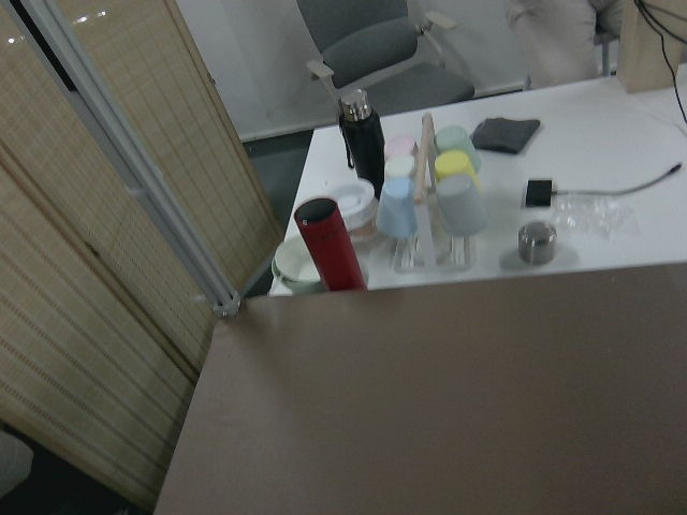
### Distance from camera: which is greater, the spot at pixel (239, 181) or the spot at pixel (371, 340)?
spot at pixel (239, 181)

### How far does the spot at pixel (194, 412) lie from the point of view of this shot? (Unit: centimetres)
66.3

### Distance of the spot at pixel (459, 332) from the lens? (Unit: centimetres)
65.4

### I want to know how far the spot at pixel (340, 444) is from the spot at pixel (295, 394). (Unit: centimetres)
9.8

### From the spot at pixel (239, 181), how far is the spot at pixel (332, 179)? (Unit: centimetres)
60.6

